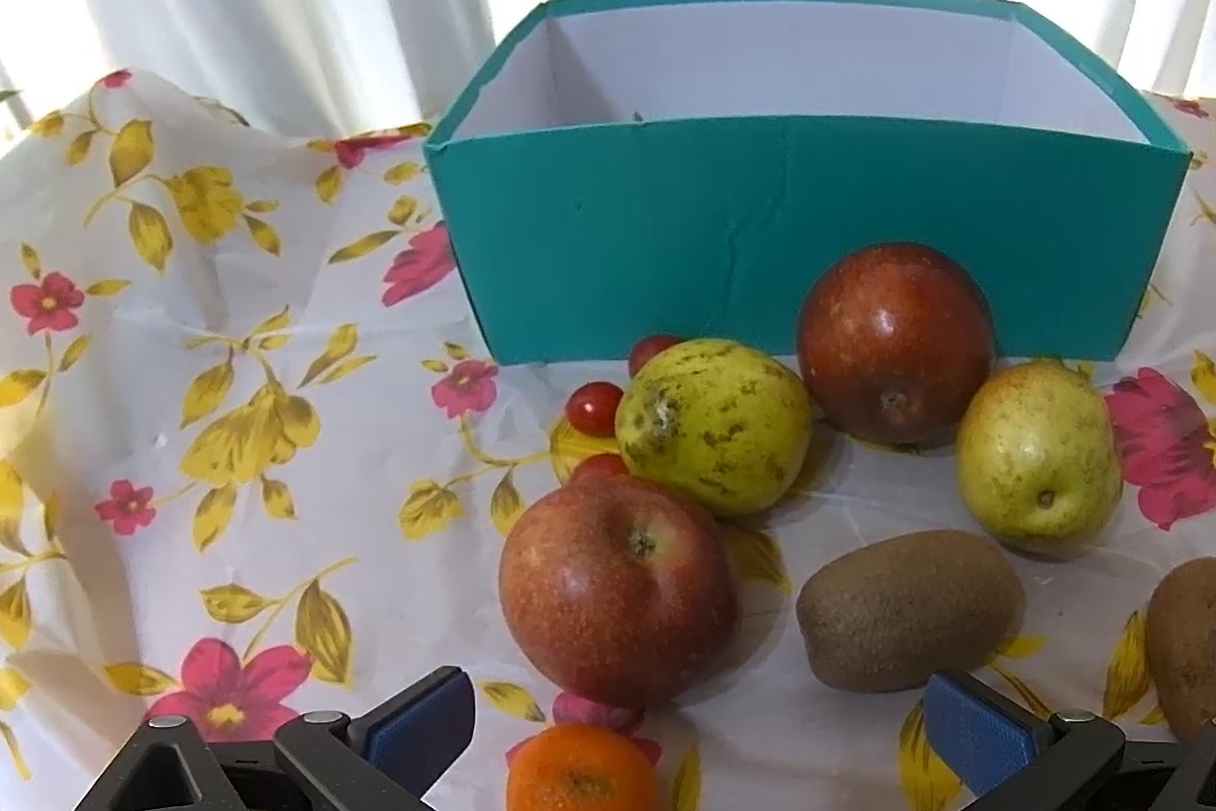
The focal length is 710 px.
Asked which side of the red apple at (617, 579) the kiwi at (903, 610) is on, which answer would be the truth, right or left? Return JSON. -> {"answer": "right"}
If the arm picks up the kiwi and sets it down on the red apple, is its sideways motion in the image leftward? Return JSON. -> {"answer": "yes"}
